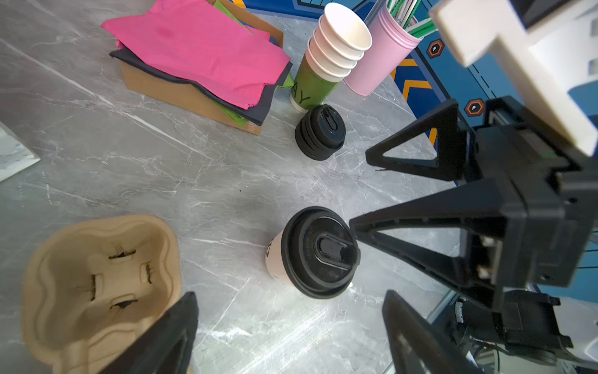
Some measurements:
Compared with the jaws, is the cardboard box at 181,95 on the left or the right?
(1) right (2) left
2
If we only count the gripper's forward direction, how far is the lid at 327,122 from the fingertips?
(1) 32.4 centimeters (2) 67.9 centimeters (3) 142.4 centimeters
1
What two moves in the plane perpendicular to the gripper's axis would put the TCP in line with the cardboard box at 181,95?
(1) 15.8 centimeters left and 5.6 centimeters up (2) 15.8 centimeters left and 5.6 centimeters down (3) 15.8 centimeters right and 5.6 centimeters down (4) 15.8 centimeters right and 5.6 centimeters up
1
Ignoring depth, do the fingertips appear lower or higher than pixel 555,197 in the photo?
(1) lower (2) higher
1
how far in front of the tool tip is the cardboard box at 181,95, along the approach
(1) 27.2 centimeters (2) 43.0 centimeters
1
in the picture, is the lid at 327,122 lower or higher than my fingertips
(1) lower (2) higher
2
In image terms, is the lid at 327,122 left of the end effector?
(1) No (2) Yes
1
